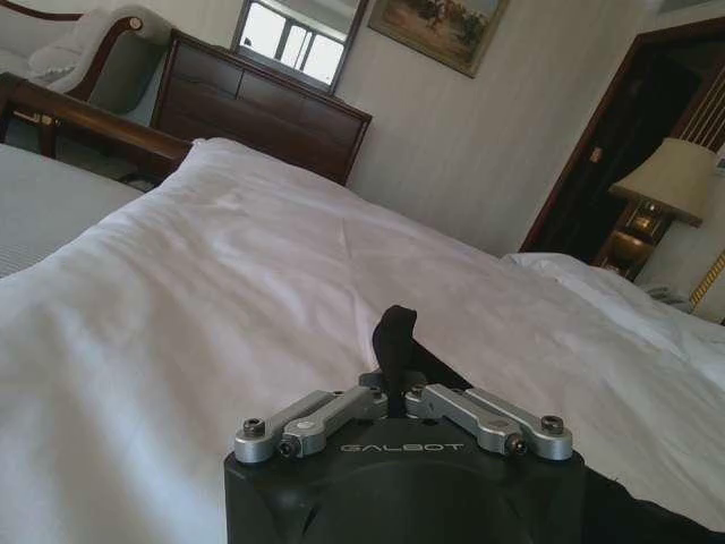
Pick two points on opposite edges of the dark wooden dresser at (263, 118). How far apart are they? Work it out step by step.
True span ≈ 113.3 cm
Edges: (163, 78), (356, 156)
Apparent span = √((356 − 163)² + (156 − 78)²) = 208 px
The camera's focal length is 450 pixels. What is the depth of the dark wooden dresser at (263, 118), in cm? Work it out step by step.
Depth = focal length × true span ÷ apparent span = 450 × 113.3 ÷ 208 = 245.1 cm
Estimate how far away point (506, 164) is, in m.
3.31
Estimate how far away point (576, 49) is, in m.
3.08
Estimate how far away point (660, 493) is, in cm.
40.2
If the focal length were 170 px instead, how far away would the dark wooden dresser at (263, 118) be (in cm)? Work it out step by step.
Depth = focal length × true span ÷ apparent span = 170 × 113.3 ÷ 208 = 92.6 cm
